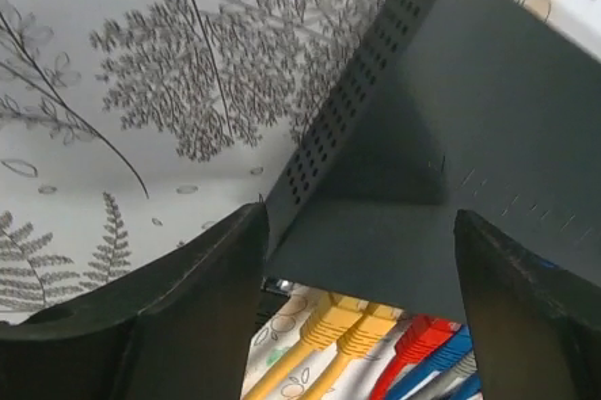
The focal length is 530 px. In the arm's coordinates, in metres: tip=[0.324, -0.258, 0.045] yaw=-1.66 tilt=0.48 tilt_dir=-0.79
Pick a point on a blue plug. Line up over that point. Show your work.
Blue plug: at (456, 351)
Spot straight below the gripper: (357, 216)
Error right in the image ≈ 0.046 m
Error up in the image ≈ -0.083 m
Image right, in the arm's axes = (cos(yaw), sin(yaw)) = (cos(-1.66), sin(-1.66)) = (-0.089, -0.996)
Image up, in the arm's axes = (-sin(yaw), cos(yaw)) = (0.996, -0.089)
Move = error right · image right + error up · image up = 0.046 · (-0.089, -0.996) + (-0.083) · (0.996, -0.089) = (-0.087, -0.038) m
Target = tip + move = (0.324, -0.258) + (-0.087, -0.038) = (0.237, -0.296) m
Distance to move = √((-0.087)² + (-0.038)²) = 0.095 m
Lined up to begin with (within 0.02 m)? 0.095 ≥ 0.02, so no
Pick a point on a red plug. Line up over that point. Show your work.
Red plug: at (418, 341)
Spot straight below the gripper: (357, 216)
Error right in the image ≈ 0.029 m
Error up in the image ≈ -0.072 m
Image right, in the arm's axes = (cos(yaw), sin(yaw)) = (cos(-1.66), sin(-1.66)) = (-0.089, -0.996)
Image up, in the arm's axes = (-sin(yaw), cos(yaw)) = (0.996, -0.089)
Move = error right · image right + error up · image up = 0.029 · (-0.089, -0.996) + (-0.072) · (0.996, -0.089) = (-0.074, -0.022) m
Target = tip + move = (0.324, -0.258) + (-0.074, -0.022) = (0.250, -0.280) m
Distance to move = √((-0.074)² + (-0.022)²) = 0.077 m
Lined up to begin with (within 0.02 m)? 0.077 ≥ 0.02, so no
